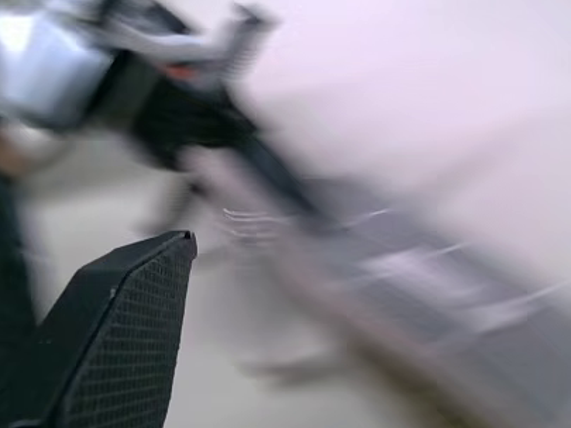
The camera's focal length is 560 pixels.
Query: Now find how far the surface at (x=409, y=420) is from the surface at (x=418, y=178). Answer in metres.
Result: I'd say 0.144 metres.
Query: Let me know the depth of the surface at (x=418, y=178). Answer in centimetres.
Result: Estimated at 31.1 centimetres.
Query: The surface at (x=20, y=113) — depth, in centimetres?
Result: I'd estimate 20.9 centimetres.
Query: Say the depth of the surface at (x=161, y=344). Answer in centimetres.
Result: About 8.7 centimetres from the camera.
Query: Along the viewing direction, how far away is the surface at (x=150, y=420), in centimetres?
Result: I'd say 8.0 centimetres.
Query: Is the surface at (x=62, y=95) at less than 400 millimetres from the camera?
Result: Yes.
